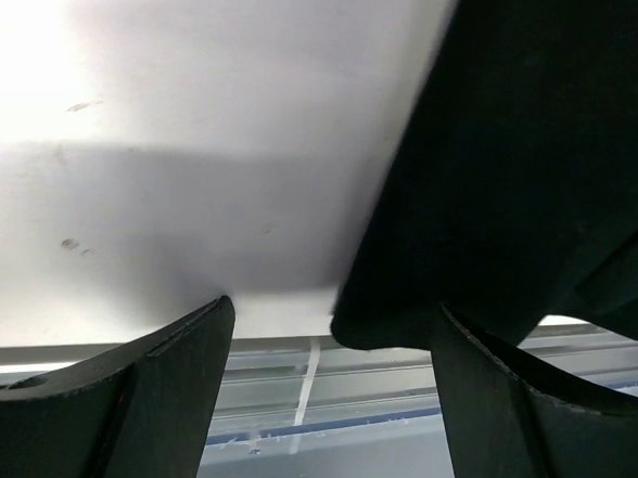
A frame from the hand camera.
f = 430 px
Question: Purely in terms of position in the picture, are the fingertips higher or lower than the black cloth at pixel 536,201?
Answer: Lower.

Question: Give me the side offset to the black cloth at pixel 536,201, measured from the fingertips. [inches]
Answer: Right by 2.6 inches.

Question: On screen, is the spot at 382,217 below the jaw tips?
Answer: No.

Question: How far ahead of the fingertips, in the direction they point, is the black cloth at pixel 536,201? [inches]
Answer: Around 0.7 inches.

